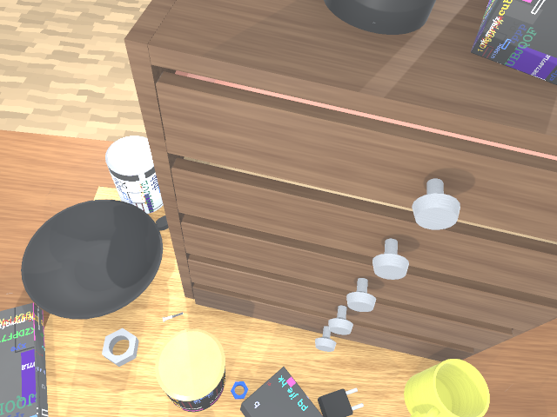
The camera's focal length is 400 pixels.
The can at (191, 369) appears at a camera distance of 418 millimetres.
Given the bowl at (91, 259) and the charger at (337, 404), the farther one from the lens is the bowl.
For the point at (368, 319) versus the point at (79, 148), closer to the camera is the point at (368, 319).
